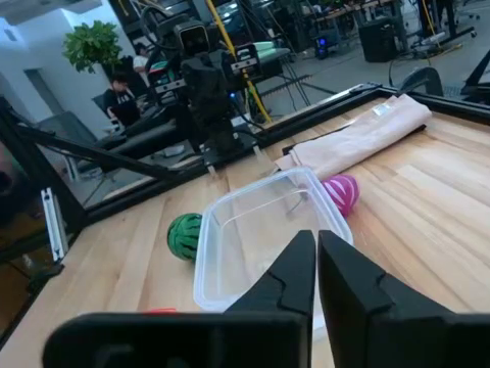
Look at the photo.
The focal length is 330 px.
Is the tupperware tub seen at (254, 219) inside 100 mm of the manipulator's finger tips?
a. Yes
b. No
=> b
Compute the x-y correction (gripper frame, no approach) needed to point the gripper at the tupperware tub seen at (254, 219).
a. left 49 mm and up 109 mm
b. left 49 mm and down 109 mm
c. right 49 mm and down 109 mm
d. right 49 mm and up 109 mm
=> b
